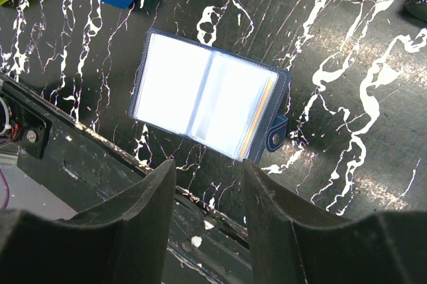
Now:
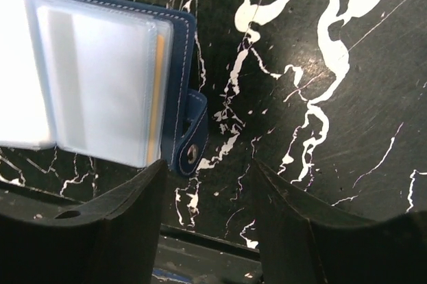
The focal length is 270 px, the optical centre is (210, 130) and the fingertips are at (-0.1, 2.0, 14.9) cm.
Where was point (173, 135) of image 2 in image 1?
[260, 141]
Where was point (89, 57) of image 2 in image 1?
[228, 86]
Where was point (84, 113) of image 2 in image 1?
[211, 119]
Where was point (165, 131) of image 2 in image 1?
[256, 138]
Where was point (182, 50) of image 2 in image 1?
[280, 90]
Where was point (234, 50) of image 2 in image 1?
[309, 94]
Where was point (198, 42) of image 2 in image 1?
[289, 87]
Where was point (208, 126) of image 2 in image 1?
[284, 139]
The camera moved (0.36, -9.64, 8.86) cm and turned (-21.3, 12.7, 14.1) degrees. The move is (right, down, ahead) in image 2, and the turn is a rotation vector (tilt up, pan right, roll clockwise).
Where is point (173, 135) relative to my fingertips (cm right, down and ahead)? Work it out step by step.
Match in image 1: (260, 141)
Lens distortion: small
Corrected for the turn = (260, 141) rotated by (21.3, -12.7, -14.1) degrees = (189, 33)
Shift in y = 33 − 135 = -102 px
Pixels from centre = 33 − 130 = -97 px
Depth = (focal length × move down − pixels from centre × move ahead) / shift = (270 × (-9.64) − (-97) × 8.86) / (-102) = (-2602.8 − (-859.42)) / (-102) = -1743.38 / (-102) = 17.1 cm
Right of the camera = (x − centre x) × depth / focal length = (173 − 210) × 17.1 / 270 = -2.3 cm
Down from the camera = (y − centre y) × depth / focal length = (135 − 130) × 17.1 / 270 = 0.3 cm
Offset = (right, down, depth) − fingertips = (-2.3, 0.3, 17.1) − (-0.1, 2.0, 14.9) = (-2.2, -1.7, 2.2) cm
Between the fingers? no
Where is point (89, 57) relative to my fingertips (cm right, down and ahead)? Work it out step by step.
Match in image 1: (228, 86)
Lens distortion: small
Corrected for the turn = (228, 86) rotated by (21.3, -12.7, -14.1) degrees = (139, -26)
Shift in y = -26 − 57 = -83 px
Pixels from centre = -26 − 130 = -156 px
Depth = (focal length × move down − pixels from centre × move ahead) / shift = (270 × (-9.64) − (-156) × 8.86) / (-83) = (-2602.8 − (-1382.16)) / (-83) = -1220.64 / (-83) = 14.7 cm
Right of the camera = (x − centre x) × depth / focal length = (89 − 210) × 14.7 / 270 = -6.6 cm
Down from the camera = (y − centre y) × depth / focal length = (57 − 130) × 14.7 / 270 = -4.0 cm
Offset = (right, down, depth) − fingertips = (-6.6, -4.0, 14.7) − (-0.1, 2.0, 14.9) = (-6.5, -6.0, -0.2) cm
Between the fingers? no
